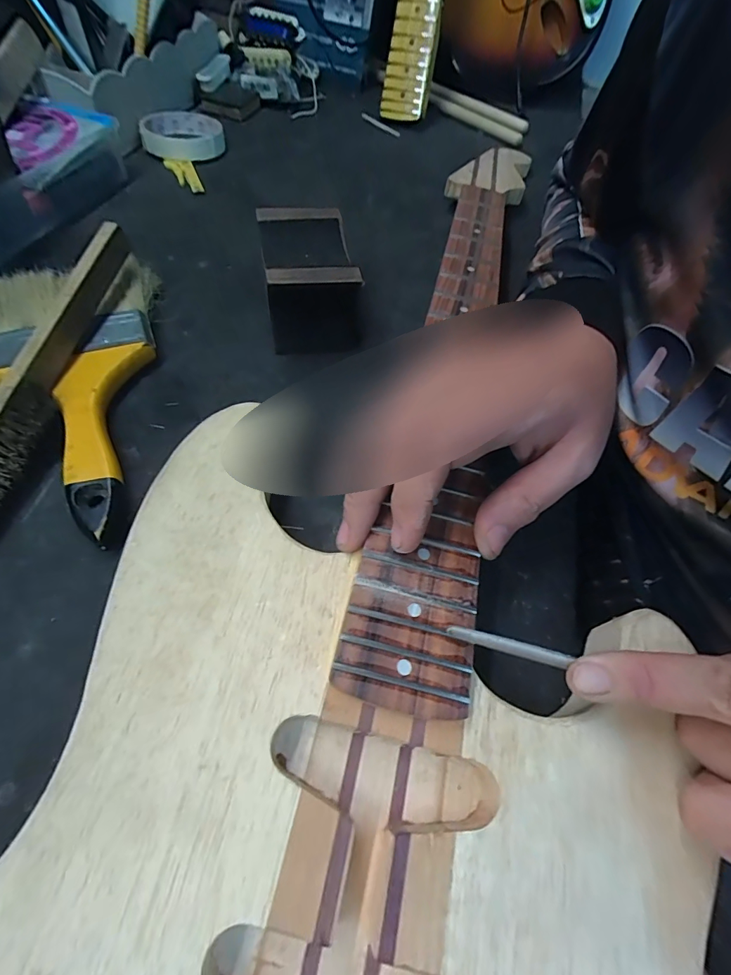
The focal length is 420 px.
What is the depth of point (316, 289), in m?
0.289
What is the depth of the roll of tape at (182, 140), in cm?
46.3
